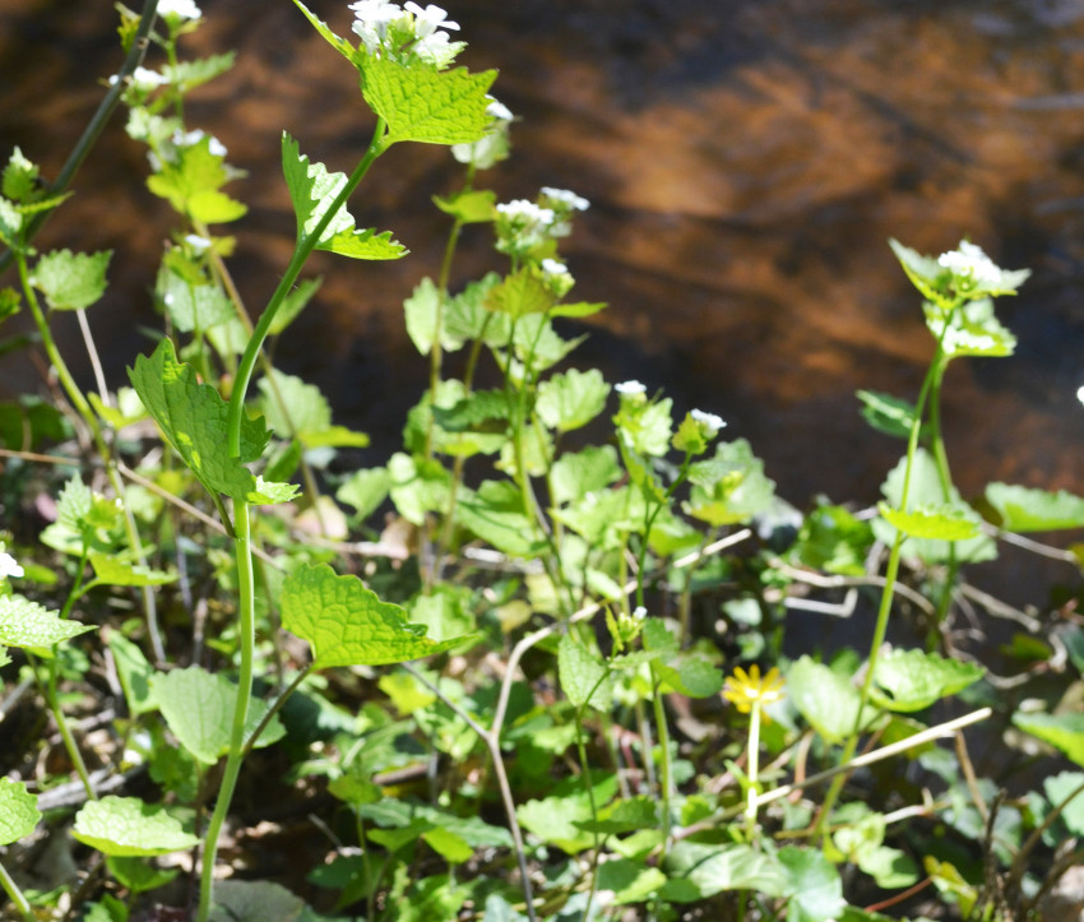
**Question:** How far apart, point to point, are the white flower bunch at top located at <972, 264> and the sunlit leaf located at <130, 828> in cm? No need to be exact.
**Answer:** About 36 centimeters.

**Question:** Estimate depth: the green stem located at <886, 597>. I need it in cm. No need to be exact.
**Answer:** About 62 centimeters.

**Question:** From the image, estimate how long the sunlit leaf located at <130, 828> really is. I need it in cm. No need to be exact.
**Answer:** It's 4 centimeters long.

